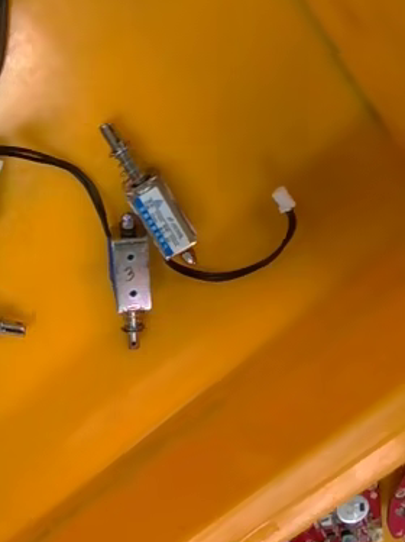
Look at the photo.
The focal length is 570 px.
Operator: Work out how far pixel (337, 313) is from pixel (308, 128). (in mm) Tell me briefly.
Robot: The distance from pixel (337, 313) to pixel (308, 128) is 75 mm.
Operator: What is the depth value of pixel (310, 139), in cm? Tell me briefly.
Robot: Seen from the camera, pixel (310, 139) lies at a depth of 22 cm.
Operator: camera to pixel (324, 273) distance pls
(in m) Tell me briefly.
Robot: In this image, the depth of pixel (324, 273) is roughly 0.24 m.
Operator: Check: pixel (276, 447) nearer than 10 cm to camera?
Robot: nope
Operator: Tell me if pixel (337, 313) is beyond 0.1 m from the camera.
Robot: yep
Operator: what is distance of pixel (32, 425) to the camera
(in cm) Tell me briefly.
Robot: Seen from the camera, pixel (32, 425) lies at a depth of 25 cm.
